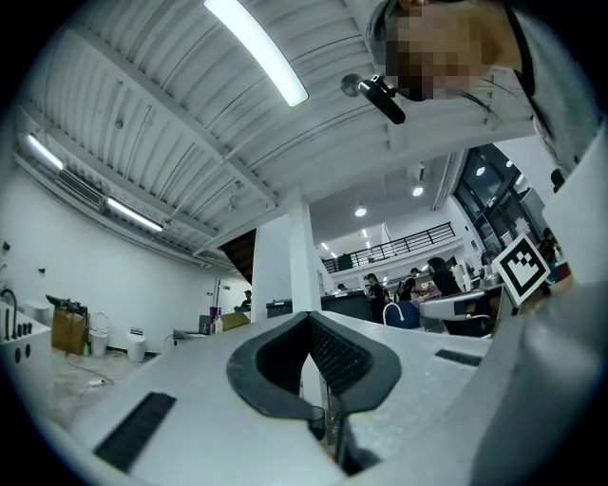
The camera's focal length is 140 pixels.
Input: Could you work out the distance between the point at (385, 271) and the point at (221, 154)? Give it in metres. Reply in plain English.
Output: Straight-line distance, the point at (385, 271) to the point at (221, 154): 7.40 metres.
Input: Measure how far the point at (390, 268) and the point at (237, 207) are from each other. Give it in metres. Reply in plain English.
Output: Between the point at (390, 268) and the point at (237, 207), the distance is 6.71 metres.
Input: the camera and the point at (221, 154) more than 2 metres apart?
Output: no
Input: The point at (237, 207) is it farther from camera than the point at (394, 271)?
Output: no
Input: depth of the point at (385, 271)
Give it in metres. Reply in plain English.
Output: Seen from the camera, the point at (385, 271) lies at a depth of 6.38 metres.
Input: Compare the depth of the point at (376, 230) and the point at (390, 268); which is closer to the camera? Reply in plain English.
Output: Of the point at (390, 268) and the point at (376, 230), the one nearer the lens is the point at (390, 268).
